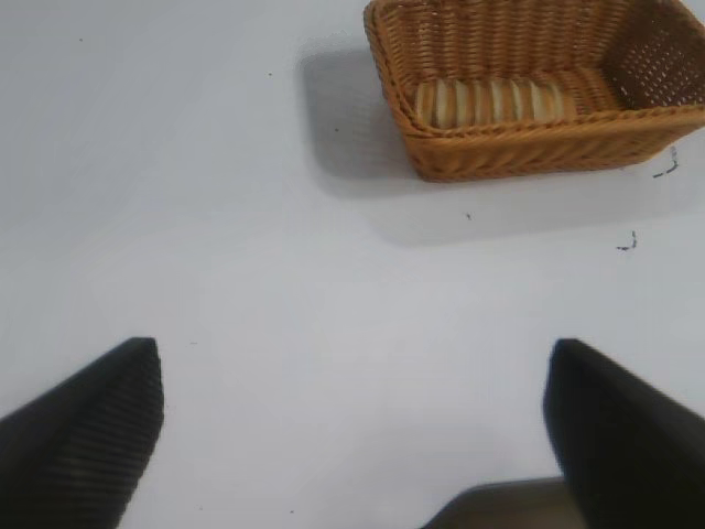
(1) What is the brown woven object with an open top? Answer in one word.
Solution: Basket
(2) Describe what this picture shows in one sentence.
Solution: A brown wicker basket holding a pale, ridged item sits on a white surface with a few dark marks, with dark blurry gripper fingers at the lower left and right.
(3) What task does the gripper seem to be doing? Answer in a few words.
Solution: Unclear, perhaps picking from or placing into a basket
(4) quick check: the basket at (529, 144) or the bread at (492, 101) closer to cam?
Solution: The basket.
